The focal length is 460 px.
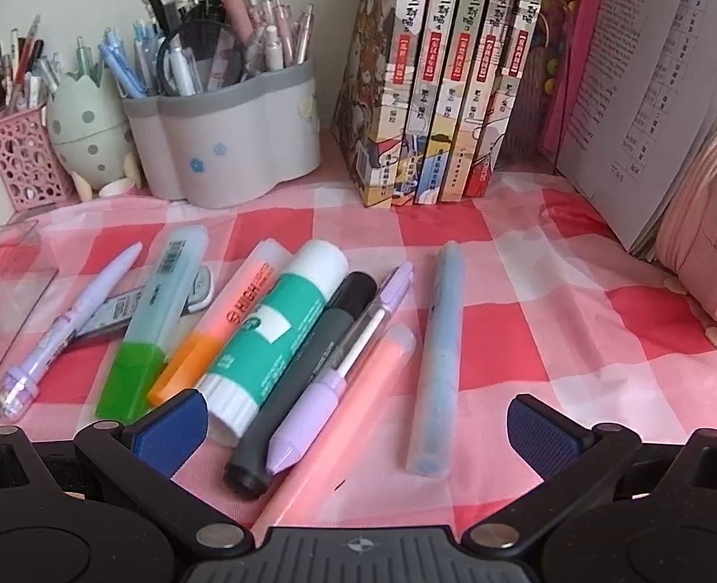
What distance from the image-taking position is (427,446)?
0.167m

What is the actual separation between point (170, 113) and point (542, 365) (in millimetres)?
272

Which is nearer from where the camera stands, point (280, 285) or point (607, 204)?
point (280, 285)

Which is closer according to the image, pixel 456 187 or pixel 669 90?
pixel 669 90

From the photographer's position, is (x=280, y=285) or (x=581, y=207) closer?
(x=280, y=285)

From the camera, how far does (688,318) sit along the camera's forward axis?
0.706 ft

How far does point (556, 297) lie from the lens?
9.16 inches

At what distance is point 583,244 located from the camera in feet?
0.883

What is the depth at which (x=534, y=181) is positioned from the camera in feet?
1.074

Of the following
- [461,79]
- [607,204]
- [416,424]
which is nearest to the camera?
[416,424]

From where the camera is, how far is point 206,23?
26.4 centimetres

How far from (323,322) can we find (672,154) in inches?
8.94

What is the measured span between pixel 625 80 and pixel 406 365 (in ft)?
0.814

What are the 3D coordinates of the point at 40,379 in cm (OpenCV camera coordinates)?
(-16.7, 4.6, 20.0)

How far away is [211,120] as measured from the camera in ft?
0.916

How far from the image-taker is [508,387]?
0.643 feet

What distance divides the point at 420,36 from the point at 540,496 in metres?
0.258

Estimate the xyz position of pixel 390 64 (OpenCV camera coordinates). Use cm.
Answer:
(1.9, -13.5, 25.4)

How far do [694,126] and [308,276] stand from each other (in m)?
0.236

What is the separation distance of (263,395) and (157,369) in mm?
56

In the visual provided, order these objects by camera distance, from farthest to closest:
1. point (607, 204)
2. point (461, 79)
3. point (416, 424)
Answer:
point (607, 204)
point (461, 79)
point (416, 424)

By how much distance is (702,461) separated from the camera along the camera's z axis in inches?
2.66

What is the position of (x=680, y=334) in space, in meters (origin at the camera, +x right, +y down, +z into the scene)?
(0.174, 0.023, 0.207)
